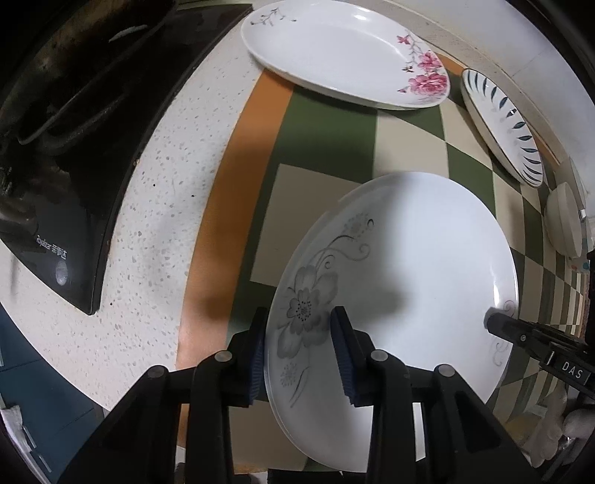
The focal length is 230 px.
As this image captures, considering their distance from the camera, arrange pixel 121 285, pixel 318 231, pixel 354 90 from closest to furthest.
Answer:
pixel 318 231
pixel 121 285
pixel 354 90

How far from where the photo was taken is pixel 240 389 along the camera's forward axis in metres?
0.06

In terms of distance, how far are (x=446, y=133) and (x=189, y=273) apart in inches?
11.23

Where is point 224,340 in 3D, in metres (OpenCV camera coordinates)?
(-0.053, 0.063, 0.148)

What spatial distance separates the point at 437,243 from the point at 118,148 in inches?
11.05

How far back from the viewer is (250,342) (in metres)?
0.09

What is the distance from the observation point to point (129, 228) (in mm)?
146

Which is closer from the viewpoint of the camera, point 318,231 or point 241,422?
point 318,231

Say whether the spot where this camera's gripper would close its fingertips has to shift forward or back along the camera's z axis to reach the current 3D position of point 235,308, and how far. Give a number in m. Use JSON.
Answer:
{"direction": "forward", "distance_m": 0.021}

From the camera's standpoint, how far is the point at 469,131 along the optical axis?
0.20m

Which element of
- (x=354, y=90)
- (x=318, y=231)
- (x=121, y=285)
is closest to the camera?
(x=318, y=231)

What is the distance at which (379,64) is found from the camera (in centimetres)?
19.1

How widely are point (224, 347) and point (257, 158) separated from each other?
0.14 m

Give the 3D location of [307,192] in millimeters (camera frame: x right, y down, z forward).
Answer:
(6, -44, 164)

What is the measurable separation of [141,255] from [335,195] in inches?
6.20

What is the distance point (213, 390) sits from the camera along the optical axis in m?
0.06

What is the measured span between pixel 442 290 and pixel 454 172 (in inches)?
5.12

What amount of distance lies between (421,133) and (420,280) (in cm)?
15.0

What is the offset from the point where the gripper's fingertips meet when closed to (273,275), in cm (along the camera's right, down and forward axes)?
(-1.7, -1.9, 2.6)

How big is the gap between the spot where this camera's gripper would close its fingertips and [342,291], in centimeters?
2.8

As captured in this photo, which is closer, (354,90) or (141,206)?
(141,206)

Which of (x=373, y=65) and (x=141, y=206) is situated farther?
(x=373, y=65)

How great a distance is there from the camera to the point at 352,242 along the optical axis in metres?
0.12

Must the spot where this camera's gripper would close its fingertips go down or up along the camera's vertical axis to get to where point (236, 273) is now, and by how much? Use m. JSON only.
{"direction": "up", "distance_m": 0.020}

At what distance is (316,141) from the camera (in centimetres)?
16.9

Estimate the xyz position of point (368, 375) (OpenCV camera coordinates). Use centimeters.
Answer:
(2.4, 4.2, 6.8)

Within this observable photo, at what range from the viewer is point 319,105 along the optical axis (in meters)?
0.17
